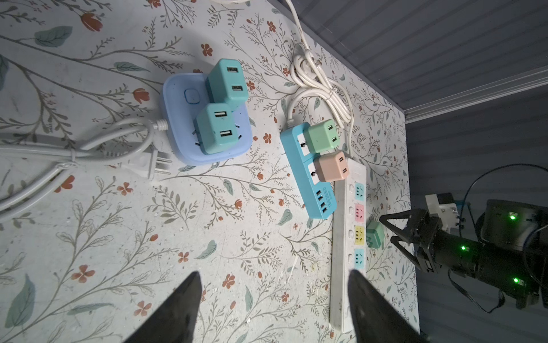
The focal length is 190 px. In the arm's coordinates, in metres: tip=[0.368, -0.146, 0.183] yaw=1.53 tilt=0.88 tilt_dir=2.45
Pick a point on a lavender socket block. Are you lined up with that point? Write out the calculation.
Lavender socket block: at (183, 124)
Going straight down, the gripper lands at: (186, 242)
Error right in the image ≈ -0.020 m
Error up in the image ≈ 0.119 m
Image right, in the arm's axes = (cos(yaw), sin(yaw)) = (cos(1.53), sin(1.53)) = (0.041, 0.999)
Image up, in the arm's axes = (-sin(yaw), cos(yaw)) = (-0.999, 0.041)
Move = error right × image right + error up × image up = -0.020 × (0.041, 0.999) + 0.119 × (-0.999, 0.041) = (-0.120, -0.015) m
New position = tip + move = (0.368, -0.146) + (-0.120, -0.015) = (0.248, -0.161) m
Distance to move = √((-0.120)² + (-0.015)²) = 0.121 m
Lined up (within 0.02 m)? 0.121 ≥ 0.02, so no
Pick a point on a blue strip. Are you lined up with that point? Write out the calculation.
Blue strip: at (308, 178)
Going straight down, the gripper lands at: (186, 242)
Error right in the image ≈ 0.178 m
Error up in the image ≈ 0.083 m
Image right, in the arm's axes = (cos(yaw), sin(yaw)) = (cos(1.53), sin(1.53)) = (0.041, 0.999)
Image up, in the arm's axes = (-sin(yaw), cos(yaw)) = (-0.999, 0.041)
Move = error right × image right + error up × image up = 0.178 × (0.041, 0.999) + 0.083 × (-0.999, 0.041) = (-0.076, 0.181) m
New position = tip + move = (0.368, -0.146) + (-0.076, 0.181) = (0.292, 0.035) m
Distance to move = √((-0.076)² + 0.181²) = 0.196 m
Lined up (within 0.02 m)? 0.196 ≥ 0.02, so no
